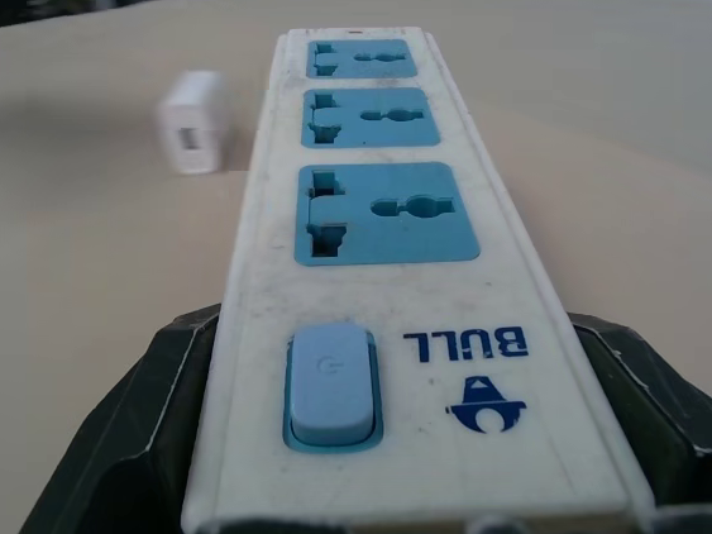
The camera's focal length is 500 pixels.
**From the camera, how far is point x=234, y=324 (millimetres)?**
73 mm

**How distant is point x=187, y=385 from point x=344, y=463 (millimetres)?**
24 mm

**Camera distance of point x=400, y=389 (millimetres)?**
67 mm

